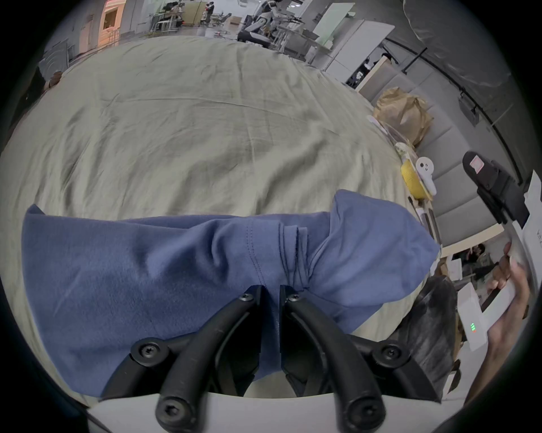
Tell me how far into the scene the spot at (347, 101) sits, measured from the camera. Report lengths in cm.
approximately 48.7 cm
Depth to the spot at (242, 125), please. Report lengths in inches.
approximately 7.1 in
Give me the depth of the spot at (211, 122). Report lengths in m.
approximately 0.164 m
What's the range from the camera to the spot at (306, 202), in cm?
approximately 17.2 cm
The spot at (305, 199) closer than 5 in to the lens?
no
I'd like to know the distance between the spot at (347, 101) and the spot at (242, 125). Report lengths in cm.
approximately 57.4 cm
